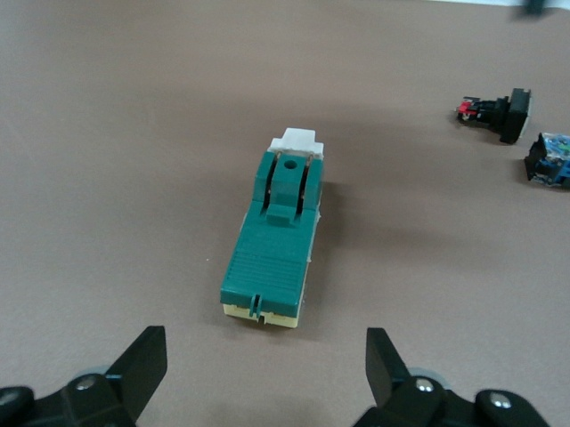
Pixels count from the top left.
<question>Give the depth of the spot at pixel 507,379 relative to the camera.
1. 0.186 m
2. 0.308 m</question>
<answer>1</answer>
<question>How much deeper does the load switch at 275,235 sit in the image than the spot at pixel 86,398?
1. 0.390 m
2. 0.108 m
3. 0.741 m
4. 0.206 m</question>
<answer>2</answer>
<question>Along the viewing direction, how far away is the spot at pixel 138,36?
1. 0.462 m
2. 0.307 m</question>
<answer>1</answer>
